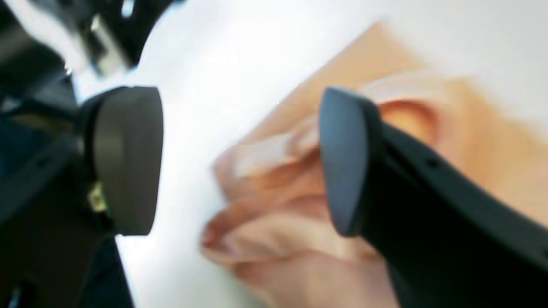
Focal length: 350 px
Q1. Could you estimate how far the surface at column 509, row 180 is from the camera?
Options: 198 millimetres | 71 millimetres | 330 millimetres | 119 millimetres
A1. 198 millimetres

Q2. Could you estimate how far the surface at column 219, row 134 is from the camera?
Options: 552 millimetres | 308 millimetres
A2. 308 millimetres

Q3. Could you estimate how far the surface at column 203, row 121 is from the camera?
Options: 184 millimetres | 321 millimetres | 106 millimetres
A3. 321 millimetres

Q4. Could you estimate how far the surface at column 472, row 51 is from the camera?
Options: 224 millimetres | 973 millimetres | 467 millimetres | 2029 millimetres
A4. 224 millimetres

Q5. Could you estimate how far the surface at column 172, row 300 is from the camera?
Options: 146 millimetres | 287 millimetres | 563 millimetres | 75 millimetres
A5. 287 millimetres

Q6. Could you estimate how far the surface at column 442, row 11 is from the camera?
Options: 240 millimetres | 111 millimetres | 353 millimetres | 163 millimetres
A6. 240 millimetres

